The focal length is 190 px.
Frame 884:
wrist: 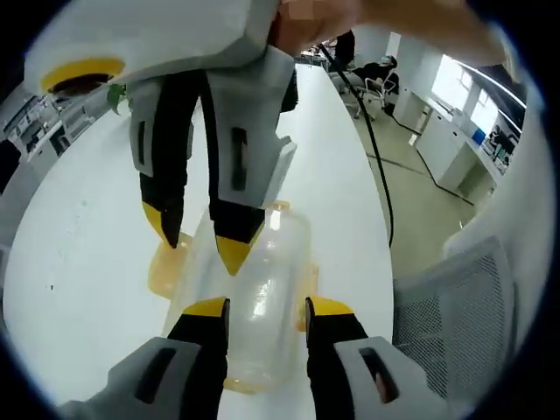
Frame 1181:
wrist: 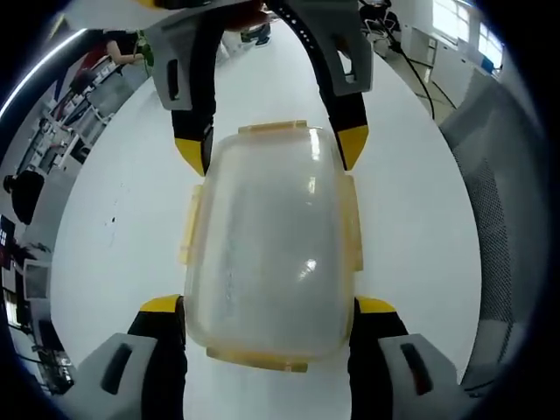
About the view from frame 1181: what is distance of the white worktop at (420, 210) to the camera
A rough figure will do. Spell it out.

Sixteen centimetres

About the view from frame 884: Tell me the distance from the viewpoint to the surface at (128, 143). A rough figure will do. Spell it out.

Thirty-seven centimetres

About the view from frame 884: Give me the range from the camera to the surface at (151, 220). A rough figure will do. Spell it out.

Eleven centimetres

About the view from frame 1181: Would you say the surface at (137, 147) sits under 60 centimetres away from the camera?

Yep

